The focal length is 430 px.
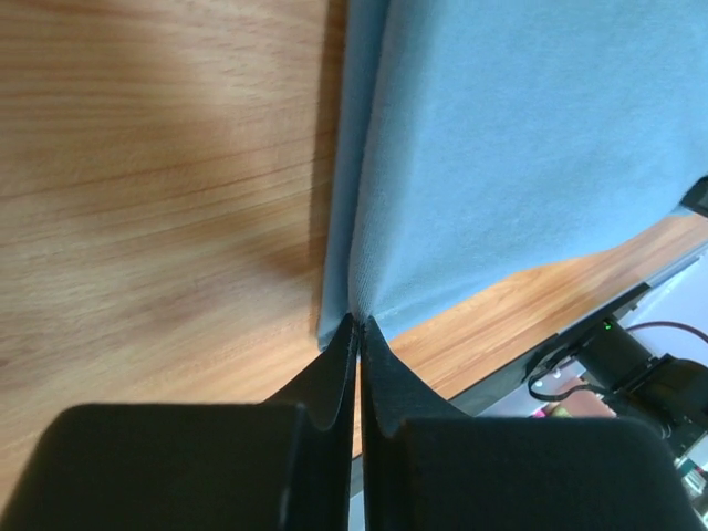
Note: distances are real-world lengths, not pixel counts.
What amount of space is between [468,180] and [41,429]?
14.6 centimetres

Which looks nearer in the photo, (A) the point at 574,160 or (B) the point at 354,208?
(B) the point at 354,208

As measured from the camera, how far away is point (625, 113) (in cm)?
16.1

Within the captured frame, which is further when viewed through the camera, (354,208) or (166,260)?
(354,208)

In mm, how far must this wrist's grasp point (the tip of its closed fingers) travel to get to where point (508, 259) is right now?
87

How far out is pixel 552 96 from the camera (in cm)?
13.2

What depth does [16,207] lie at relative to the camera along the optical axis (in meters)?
0.075

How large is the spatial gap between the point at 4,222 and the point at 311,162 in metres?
0.062

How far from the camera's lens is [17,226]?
0.255ft

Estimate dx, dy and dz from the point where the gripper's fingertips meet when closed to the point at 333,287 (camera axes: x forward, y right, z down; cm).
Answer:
(-0.4, -0.8, -1.4)

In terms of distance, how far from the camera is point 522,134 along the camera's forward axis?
13.8cm

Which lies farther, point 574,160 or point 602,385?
point 602,385

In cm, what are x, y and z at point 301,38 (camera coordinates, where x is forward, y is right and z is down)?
(8.2, -1.2, -4.4)

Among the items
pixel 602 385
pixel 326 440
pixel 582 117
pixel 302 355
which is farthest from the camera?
pixel 602 385

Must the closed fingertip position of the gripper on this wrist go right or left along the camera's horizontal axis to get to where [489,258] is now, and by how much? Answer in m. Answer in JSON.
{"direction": "right", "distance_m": 0.057}

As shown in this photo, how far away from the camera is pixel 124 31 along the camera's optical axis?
66 mm

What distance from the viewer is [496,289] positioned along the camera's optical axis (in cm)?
24.4

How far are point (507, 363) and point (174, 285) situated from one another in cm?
37.2

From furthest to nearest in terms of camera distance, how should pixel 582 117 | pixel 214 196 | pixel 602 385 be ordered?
pixel 602 385 > pixel 582 117 > pixel 214 196

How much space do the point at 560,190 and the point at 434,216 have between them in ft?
0.226

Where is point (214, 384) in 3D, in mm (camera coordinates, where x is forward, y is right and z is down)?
(153, -52, 41)

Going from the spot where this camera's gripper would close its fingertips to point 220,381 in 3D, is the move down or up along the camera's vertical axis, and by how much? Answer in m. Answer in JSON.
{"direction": "down", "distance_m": 0.020}

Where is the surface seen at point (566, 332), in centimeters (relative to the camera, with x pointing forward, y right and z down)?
(46.4, 22.2, 6.9)

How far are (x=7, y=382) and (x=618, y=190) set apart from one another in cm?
24.0

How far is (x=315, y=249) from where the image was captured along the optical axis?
13.0 cm

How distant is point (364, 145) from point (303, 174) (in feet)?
0.055

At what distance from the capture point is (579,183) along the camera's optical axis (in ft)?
0.591
